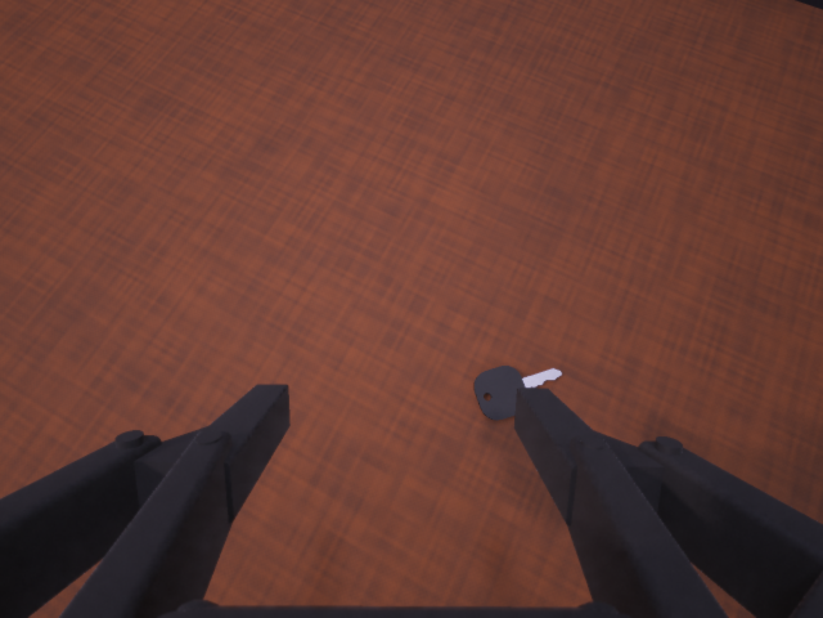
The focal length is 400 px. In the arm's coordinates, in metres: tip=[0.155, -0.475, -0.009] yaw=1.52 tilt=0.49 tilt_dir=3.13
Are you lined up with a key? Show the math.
Key: pixel (506, 389)
Spot straight below the gripper: (407, 416)
Error right in the image ≈ 0.048 m
Error up in the image ≈ 0.013 m
Image right, in the arm's axes = (cos(yaw), sin(yaw)) = (cos(1.52), sin(1.52)) = (0.051, 0.999)
Image up, in the arm's axes = (-sin(yaw), cos(yaw)) = (-0.999, 0.051)
Move = error right × image right + error up × image up = 0.048 × (0.051, 0.999) + 0.013 × (-0.999, 0.051) = (-0.011, 0.049) m
Goal = tip + move = (0.155, -0.475) + (-0.011, 0.049) = (0.144, -0.426) m
Distance to move = √((-0.011)² + 0.049²) = 0.050 m
Lined up (within 0.02 m)? 0.050 ≥ 0.02, so no
